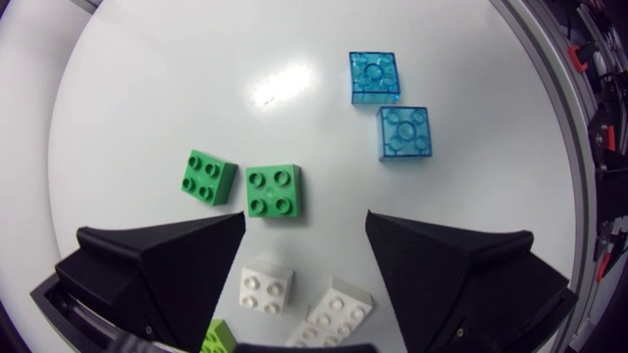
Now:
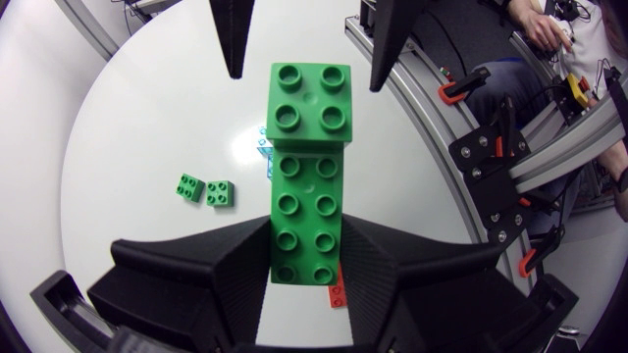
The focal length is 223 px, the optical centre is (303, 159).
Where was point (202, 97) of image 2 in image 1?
[220, 15]
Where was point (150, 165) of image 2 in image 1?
[138, 137]
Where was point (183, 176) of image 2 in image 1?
[193, 158]
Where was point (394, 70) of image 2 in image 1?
[527, 7]
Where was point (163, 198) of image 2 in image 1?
[162, 195]
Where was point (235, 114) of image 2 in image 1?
[288, 33]
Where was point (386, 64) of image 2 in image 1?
moved
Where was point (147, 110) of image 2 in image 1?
[133, 52]
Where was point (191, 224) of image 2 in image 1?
hidden
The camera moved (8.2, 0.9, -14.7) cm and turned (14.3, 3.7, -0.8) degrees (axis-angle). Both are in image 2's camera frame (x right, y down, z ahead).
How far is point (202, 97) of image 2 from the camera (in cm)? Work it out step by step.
Match in image 1: (220, 15)
Lens distortion: too large to triangulate
Depth by eye ~ 35.2 cm
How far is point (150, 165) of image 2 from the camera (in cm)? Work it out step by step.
Match in image 1: (138, 137)
Lens distortion: too large to triangulate
Depth by eye ~ 32.0 cm
